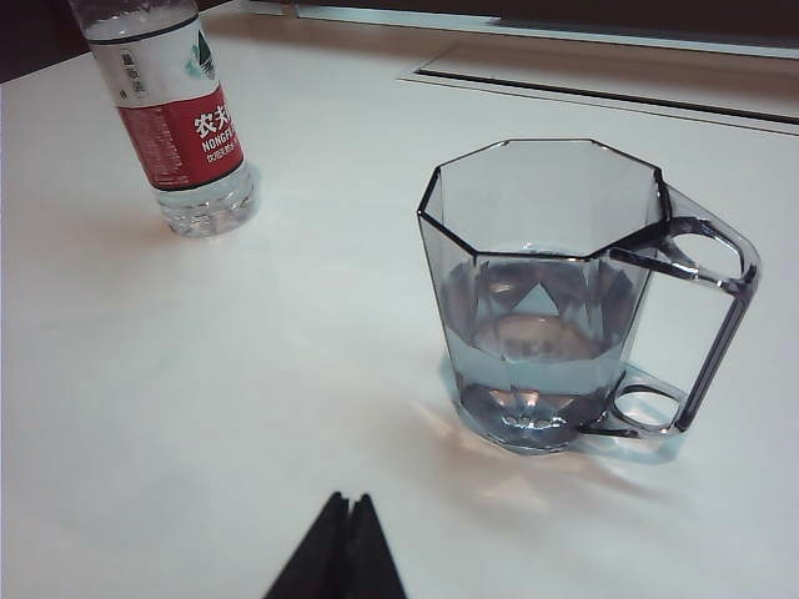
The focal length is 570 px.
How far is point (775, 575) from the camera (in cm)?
18.5
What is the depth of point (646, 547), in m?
0.197
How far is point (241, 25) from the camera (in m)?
0.828
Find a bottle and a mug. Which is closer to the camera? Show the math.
Bottle: pixel (151, 50), depth ~ 31.1 cm
Mug: pixel (547, 233), depth ~ 23.8 cm
Depths: 23.8 < 31.1
Answer: mug
